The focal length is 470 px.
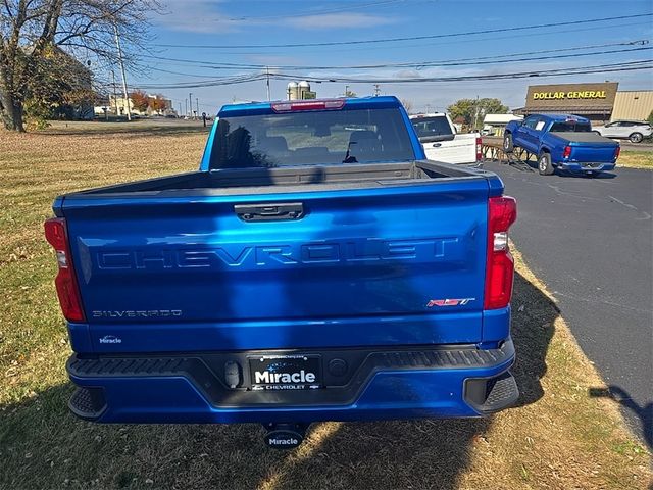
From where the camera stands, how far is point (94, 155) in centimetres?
2150

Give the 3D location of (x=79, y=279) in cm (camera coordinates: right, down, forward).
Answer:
(-112, 15, 212)

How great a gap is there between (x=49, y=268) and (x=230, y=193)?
5386 mm

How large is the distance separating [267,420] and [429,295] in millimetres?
981

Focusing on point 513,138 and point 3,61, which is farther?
point 3,61

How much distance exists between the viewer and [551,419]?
10.4 feet

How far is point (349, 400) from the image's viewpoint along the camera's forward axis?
7.20ft

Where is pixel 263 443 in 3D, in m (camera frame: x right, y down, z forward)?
(-0.40, 1.26, 2.98)

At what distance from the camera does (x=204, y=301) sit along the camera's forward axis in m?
2.12

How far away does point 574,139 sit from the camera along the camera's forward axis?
14.9 m

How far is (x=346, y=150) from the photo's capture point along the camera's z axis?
4.10m

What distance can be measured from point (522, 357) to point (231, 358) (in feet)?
8.96

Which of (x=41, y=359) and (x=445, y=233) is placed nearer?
(x=445, y=233)

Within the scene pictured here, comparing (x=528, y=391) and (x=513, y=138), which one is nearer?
(x=528, y=391)

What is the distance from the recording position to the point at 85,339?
221 centimetres

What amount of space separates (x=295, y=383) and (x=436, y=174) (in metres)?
1.71

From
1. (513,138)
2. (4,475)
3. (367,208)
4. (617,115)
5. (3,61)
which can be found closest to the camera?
(367,208)

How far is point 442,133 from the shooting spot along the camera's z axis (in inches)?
547

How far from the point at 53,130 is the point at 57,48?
10.3 meters

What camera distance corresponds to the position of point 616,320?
468cm

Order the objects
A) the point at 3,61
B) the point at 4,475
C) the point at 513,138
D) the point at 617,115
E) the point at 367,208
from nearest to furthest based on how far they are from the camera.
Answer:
the point at 367,208 < the point at 4,475 < the point at 513,138 < the point at 3,61 < the point at 617,115

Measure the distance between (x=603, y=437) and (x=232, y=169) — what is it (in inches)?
128

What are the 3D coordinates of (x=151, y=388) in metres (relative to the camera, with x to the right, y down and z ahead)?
(-0.82, 0.67, 2.20)
